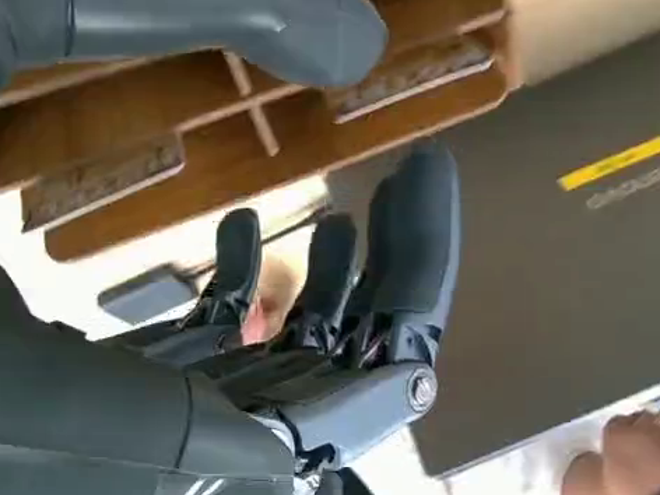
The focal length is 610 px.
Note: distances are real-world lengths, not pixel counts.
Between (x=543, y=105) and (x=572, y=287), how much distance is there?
0.527 ft

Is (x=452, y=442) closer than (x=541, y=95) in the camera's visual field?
Yes

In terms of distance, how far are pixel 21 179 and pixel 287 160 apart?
0.307 ft

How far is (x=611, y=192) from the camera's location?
0.351 m

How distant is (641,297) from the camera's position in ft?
0.989

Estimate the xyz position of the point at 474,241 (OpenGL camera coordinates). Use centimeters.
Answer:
(9.0, 0.4, -36.9)

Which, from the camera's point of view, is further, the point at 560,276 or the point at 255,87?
the point at 560,276

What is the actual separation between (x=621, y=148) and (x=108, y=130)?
11.92 inches

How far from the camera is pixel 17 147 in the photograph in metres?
0.229

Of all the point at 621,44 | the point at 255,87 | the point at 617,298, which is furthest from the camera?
the point at 621,44

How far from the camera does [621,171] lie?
1.174 feet

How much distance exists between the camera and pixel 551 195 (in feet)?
1.206

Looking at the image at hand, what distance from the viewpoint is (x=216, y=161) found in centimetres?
24.3

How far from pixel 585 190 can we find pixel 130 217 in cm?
26.3

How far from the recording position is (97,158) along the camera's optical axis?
21.8cm

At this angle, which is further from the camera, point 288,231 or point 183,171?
point 288,231

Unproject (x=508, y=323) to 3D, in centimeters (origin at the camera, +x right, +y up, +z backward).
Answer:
(9.7, -4.1, -32.3)

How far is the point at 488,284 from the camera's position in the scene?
34.3 centimetres

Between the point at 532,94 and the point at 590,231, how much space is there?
140 mm

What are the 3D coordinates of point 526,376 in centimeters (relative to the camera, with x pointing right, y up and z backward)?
(10.0, -6.6, -29.9)

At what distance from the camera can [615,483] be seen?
71.0 cm

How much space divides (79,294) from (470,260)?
0.338 m

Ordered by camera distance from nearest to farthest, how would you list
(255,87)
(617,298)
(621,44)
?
1. (255,87)
2. (617,298)
3. (621,44)
